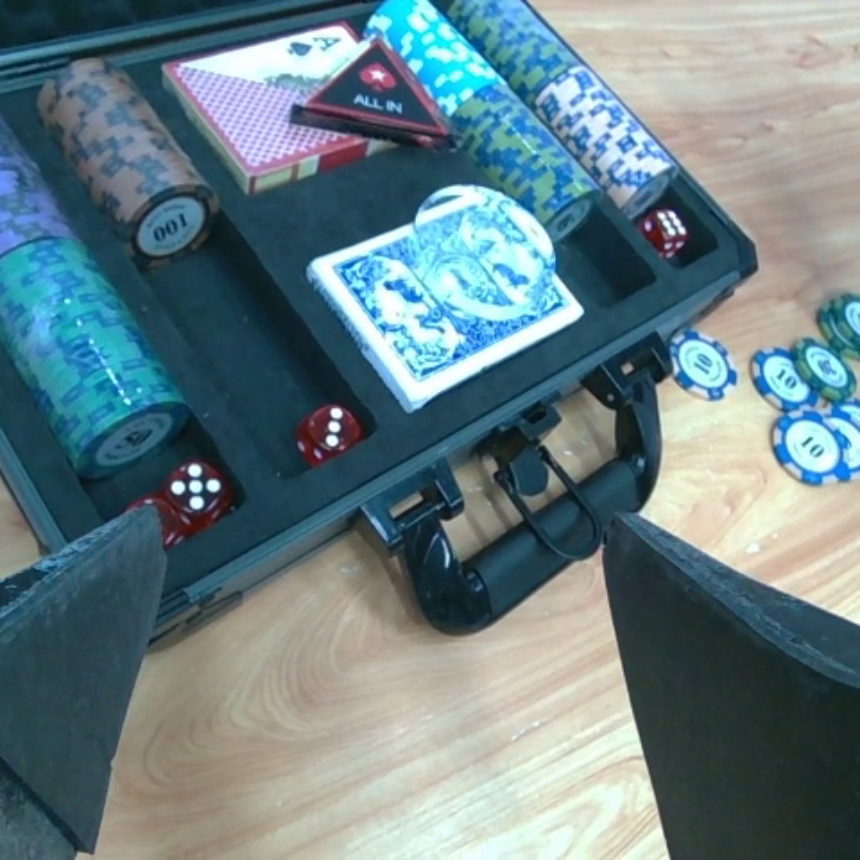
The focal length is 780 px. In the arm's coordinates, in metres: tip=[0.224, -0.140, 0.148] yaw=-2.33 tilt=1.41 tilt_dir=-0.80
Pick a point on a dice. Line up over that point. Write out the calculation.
Dice: pixel (330, 430)
Going straight down, the gripper lands at: (283, 680)
Offset right in the image ≈ 0.004 m
Offset up in the image ≈ 0.074 m
Image right, in the arm's axes = (cos(yaw), sin(yaw)) = (cos(-2.33), sin(-2.33)) = (-0.688, -0.725)
Image up, in the arm's axes = (-sin(yaw), cos(yaw)) = (0.725, -0.688)
Move = offset right · image right + offset up · image up = 0.004 · (-0.688, -0.725) + 0.074 · (0.725, -0.688) = (0.051, -0.054) m
Target = tip + move = (0.224, -0.140) + (0.051, -0.054) = (0.275, -0.194) m
Distance to move = √(0.051² + (-0.054)²) = 0.074 m
Lined up already (within 0.02 m)? 0.074 ≥ 0.02, so no
